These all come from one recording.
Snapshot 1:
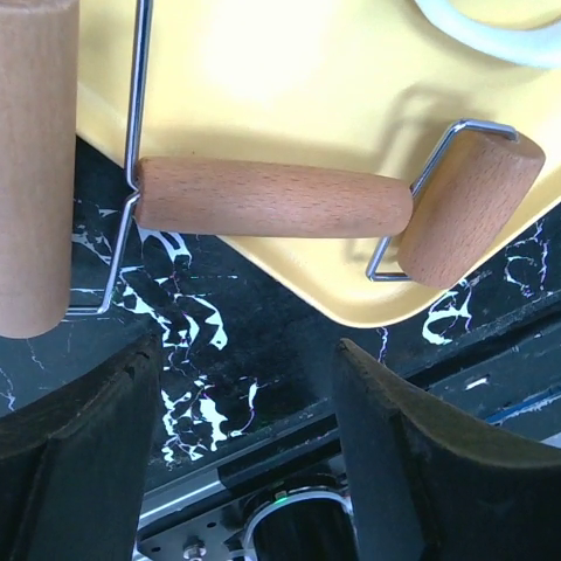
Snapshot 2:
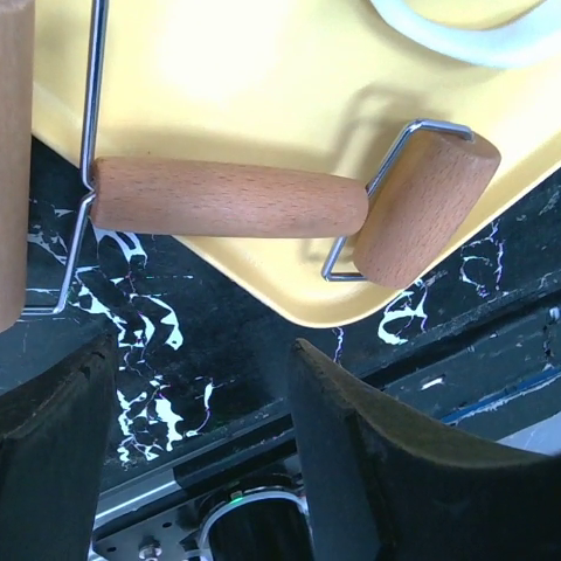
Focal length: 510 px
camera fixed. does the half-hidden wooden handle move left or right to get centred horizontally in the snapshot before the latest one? left
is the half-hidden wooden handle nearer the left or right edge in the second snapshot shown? right
